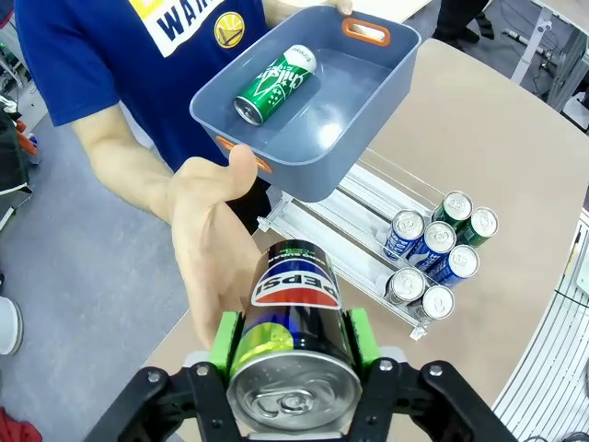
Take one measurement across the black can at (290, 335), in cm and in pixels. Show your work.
Physical size ≈ 3.9 cm
Opposite edges: (242, 333), (347, 339)
Apparent size = √((347 − 242)² + (339 − 333)²) = 105 px
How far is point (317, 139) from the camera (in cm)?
43.8
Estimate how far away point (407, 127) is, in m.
0.716
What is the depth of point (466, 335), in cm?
54.9
